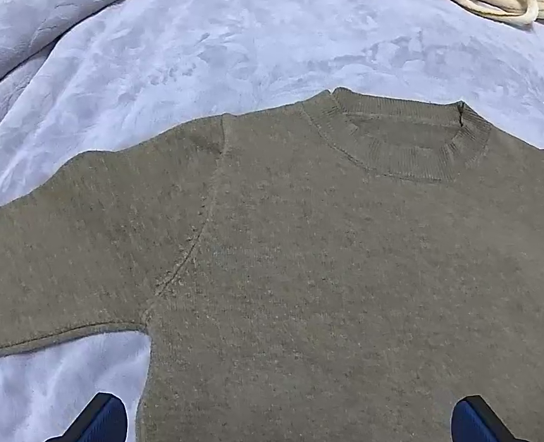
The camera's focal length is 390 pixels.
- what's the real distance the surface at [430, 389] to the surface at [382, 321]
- ~61 millimeters
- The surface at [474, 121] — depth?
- ~344 millimeters
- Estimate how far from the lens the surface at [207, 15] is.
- ~420 millimeters
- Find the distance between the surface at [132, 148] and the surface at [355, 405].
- ~279 millimeters
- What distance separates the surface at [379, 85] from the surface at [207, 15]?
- ~220 millimeters
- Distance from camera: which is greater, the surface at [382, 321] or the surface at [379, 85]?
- The surface at [379, 85]
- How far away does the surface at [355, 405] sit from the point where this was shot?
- ~236 millimeters
